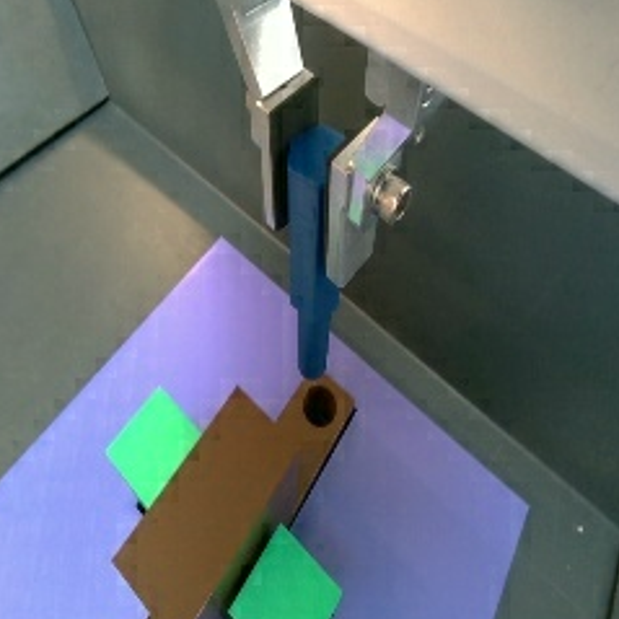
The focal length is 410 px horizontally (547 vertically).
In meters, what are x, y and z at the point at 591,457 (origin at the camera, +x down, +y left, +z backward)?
(0.074, -0.187, -0.271)

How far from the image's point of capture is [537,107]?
0.066 meters

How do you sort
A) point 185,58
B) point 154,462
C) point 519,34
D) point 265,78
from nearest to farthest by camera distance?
point 519,34
point 265,78
point 154,462
point 185,58

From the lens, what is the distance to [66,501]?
203mm

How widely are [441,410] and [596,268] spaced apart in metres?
0.122

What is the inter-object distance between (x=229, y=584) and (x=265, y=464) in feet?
0.109

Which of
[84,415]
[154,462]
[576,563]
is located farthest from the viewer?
[576,563]

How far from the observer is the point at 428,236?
0.925 feet

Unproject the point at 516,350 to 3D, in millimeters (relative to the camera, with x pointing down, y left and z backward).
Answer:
(21, -139, -275)

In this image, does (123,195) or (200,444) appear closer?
(200,444)

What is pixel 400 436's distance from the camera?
0.235 m

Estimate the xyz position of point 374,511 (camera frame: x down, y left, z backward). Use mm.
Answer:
(81, -34, -215)

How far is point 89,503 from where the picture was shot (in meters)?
0.204

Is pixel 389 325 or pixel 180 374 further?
pixel 389 325

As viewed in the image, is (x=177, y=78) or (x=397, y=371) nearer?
(x=397, y=371)

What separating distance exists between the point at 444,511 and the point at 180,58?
329 mm

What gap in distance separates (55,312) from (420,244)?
284 millimetres

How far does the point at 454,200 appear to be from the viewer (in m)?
0.263

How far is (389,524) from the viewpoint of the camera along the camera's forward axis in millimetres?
213

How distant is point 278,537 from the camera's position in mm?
154

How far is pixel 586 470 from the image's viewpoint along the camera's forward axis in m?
0.276

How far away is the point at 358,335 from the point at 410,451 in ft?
0.352

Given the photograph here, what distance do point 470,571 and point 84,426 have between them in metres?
0.215
